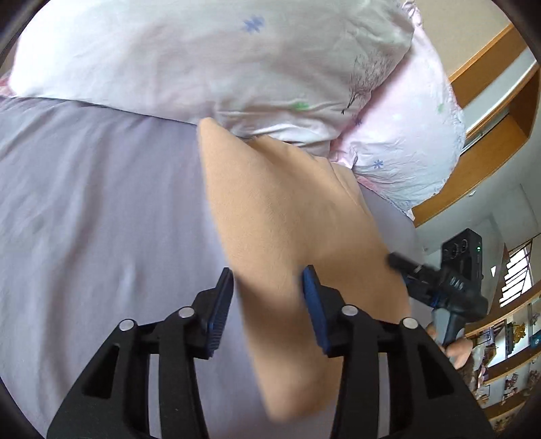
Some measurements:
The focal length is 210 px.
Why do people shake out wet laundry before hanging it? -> Shaking it out loosens wrinkles and helps it dry more evenly.
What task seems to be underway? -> Folding or arranging a garment
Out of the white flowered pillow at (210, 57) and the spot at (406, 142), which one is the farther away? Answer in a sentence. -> Between the spot at (406, 142) and the white flowered pillow at (210, 57), the one that lies farther from the camera is the spot at (406, 142).
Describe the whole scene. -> A tan piece of clothing lies on a bed with a plain grayish-lavender sheet, below pale pillows with a floral pattern. Black gripper jaws reach in from the bottom edge. At the right, a hand holds another black gripper-like device, with a wooden bed frame and part of the room beyond.
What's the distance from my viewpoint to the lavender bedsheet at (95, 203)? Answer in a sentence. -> The distance between the lens and the lavender bedsheet at (95, 203) is 113 mm.
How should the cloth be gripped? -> Pinch an edge or corner gently
